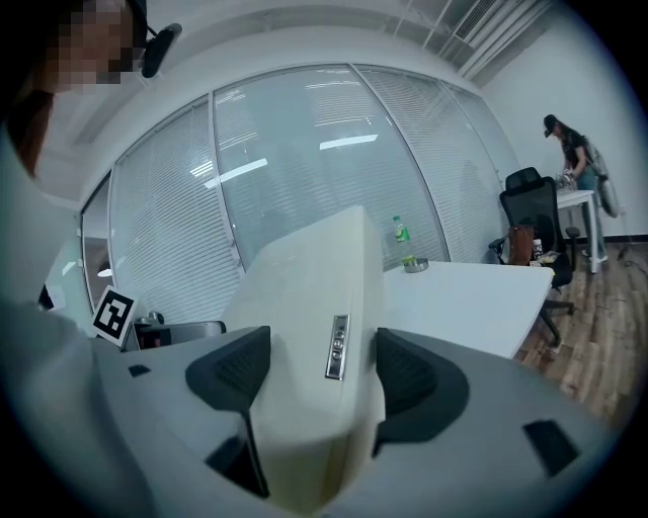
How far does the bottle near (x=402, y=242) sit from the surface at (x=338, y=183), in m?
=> 0.414 m
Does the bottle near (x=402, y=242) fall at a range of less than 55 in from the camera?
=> Yep
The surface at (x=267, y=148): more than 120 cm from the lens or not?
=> Nope
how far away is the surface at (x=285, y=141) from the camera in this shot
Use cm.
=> 67.6 cm
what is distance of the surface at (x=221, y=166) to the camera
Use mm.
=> 643 mm
